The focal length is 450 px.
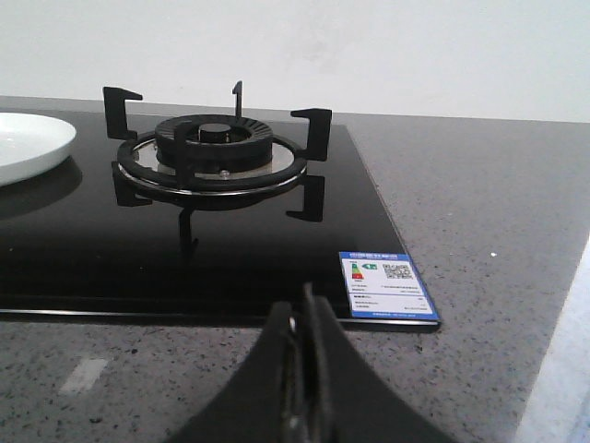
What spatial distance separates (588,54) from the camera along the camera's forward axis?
2.183 ft

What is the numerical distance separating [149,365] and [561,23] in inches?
27.96

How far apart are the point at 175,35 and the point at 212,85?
0.08 metres

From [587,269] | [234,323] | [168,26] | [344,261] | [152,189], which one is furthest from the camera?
[168,26]

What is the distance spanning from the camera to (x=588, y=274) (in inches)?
11.97

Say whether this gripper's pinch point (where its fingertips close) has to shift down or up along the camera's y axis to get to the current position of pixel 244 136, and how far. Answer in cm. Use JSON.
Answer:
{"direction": "up", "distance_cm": 10.6}

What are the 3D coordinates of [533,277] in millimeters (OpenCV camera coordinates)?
(156, 43, 295)

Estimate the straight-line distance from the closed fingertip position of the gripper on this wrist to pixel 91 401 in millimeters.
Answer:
119

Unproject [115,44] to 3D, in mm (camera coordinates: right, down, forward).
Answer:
(-251, -235, 650)

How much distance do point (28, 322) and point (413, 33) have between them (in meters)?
0.60

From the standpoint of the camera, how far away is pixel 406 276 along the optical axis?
27.1 centimetres

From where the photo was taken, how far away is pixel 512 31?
2.133ft

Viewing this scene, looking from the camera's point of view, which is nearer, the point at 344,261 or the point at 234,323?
the point at 234,323

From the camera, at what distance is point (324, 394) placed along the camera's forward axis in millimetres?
73

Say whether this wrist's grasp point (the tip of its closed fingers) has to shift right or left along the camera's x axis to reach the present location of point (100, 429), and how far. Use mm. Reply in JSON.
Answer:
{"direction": "left", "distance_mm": 76}

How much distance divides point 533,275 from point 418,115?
442mm

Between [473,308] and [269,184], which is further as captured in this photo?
[269,184]

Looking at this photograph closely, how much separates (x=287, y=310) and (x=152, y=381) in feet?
0.40

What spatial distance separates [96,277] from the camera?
0.843ft

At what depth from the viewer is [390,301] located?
24.9 centimetres

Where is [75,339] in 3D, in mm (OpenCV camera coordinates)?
(-104, 61, 219)

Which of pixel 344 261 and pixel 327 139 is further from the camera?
pixel 327 139

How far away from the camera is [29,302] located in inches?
9.27

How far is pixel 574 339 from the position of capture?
24.3cm

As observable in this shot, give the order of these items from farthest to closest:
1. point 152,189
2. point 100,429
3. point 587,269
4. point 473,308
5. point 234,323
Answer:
point 152,189 → point 587,269 → point 473,308 → point 234,323 → point 100,429

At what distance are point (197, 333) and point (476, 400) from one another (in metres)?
0.13

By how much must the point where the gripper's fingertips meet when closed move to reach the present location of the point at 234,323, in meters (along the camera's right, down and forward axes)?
(-0.032, 0.026, 0.116)
